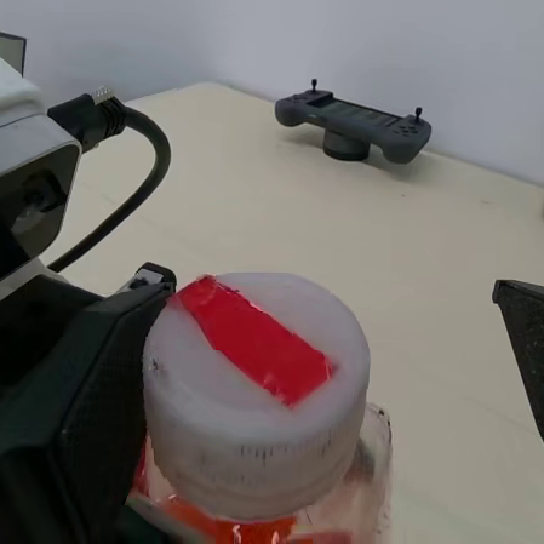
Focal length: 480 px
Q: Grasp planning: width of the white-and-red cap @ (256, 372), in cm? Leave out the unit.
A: 3.7
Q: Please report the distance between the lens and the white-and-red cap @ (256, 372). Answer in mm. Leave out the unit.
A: 80
